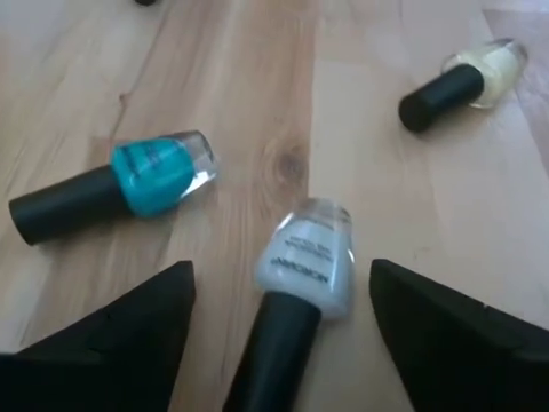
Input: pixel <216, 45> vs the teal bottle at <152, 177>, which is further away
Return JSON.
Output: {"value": "pixel <216, 45>"}
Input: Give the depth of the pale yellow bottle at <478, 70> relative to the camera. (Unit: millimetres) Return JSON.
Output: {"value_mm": 150}
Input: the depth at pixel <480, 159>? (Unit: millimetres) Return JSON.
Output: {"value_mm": 145}
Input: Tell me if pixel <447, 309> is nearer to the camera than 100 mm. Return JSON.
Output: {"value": true}
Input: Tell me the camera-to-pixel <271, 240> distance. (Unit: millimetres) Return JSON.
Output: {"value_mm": 111}
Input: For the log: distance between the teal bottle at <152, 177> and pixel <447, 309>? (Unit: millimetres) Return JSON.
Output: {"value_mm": 85}
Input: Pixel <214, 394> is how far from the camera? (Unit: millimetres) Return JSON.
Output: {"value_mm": 95}
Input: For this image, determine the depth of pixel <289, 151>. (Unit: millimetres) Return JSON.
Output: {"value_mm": 140}
